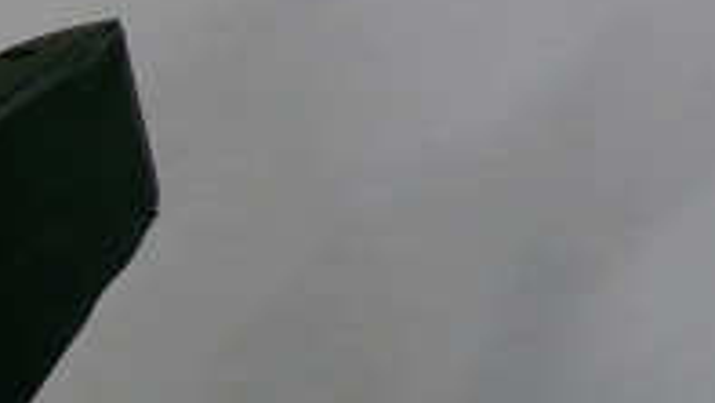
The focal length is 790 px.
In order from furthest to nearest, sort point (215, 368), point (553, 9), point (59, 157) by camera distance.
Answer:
point (553, 9) > point (215, 368) > point (59, 157)

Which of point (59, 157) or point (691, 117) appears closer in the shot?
point (59, 157)

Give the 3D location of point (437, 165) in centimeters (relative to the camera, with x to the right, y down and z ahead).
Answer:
(1.9, -0.9, 18.7)

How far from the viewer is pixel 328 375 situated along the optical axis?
0.567 feet

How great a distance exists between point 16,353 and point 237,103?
0.426 ft

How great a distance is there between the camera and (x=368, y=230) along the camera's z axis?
7.20 inches

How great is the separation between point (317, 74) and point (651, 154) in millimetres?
85

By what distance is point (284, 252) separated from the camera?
0.602 ft

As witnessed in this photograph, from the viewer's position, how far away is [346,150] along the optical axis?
0.191 metres

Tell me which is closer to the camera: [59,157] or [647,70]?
[59,157]

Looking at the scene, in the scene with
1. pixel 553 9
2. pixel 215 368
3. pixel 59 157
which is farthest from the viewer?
pixel 553 9

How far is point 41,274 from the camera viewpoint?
0.077 m

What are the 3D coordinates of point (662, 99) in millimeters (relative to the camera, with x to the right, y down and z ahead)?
(76, -25, 185)

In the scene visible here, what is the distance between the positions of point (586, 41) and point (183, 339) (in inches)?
4.66

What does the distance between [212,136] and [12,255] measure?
12.5 cm

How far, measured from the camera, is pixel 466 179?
184 millimetres

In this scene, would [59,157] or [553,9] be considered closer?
[59,157]

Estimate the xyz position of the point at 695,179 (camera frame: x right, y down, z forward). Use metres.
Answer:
(0.080, -0.005, 0.177)

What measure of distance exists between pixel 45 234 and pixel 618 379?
0.413 ft

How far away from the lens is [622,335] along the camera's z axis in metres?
0.168

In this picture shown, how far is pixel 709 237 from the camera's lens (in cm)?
17.2

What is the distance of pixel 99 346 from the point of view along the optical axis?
0.181 metres
